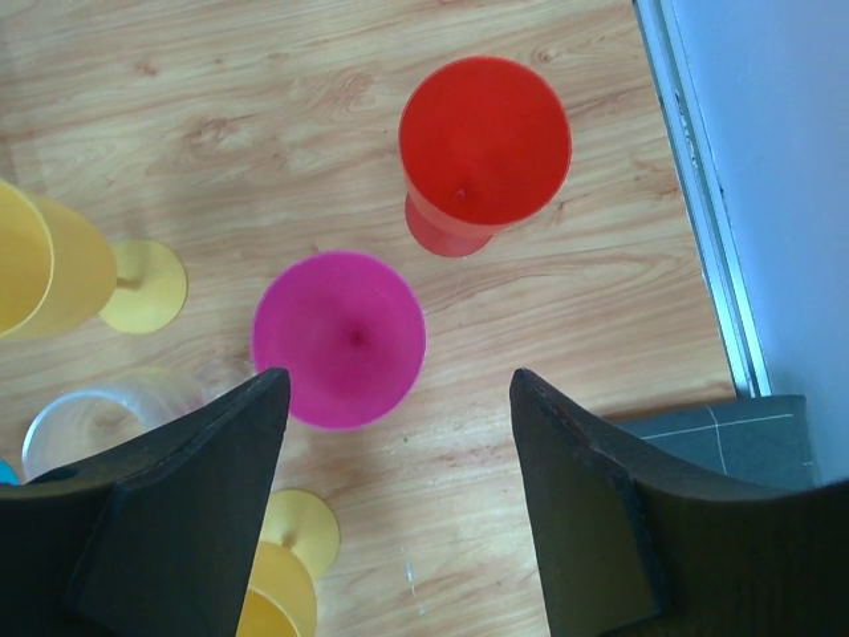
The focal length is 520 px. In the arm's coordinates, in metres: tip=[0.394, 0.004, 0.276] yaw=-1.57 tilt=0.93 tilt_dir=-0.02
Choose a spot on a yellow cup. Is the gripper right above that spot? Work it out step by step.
Yellow cup: pixel (57, 262)
Where the gripper would land: (401, 369)
Offset right in the image ≈ -0.162 m
Offset up in the image ≈ 0.051 m
Image right, in the arm's axes = (cos(yaw), sin(yaw)) = (cos(-1.57), sin(-1.57)) = (0.001, -1.000)
Image up, in the arm's axes = (-sin(yaw), cos(yaw)) = (1.000, 0.001)
Move = offset right × image right + offset up × image up = -0.162 × (0.001, -1.000) + 0.051 × (1.000, 0.001) = (0.051, 0.162) m
Goal = tip + move = (0.394, 0.004) + (0.051, 0.162) = (0.445, 0.166) m
Length of the move = √(0.051² + 0.162²) = 0.170 m
Lined up (within 0.02 m)? 0.170 ≥ 0.02, so no
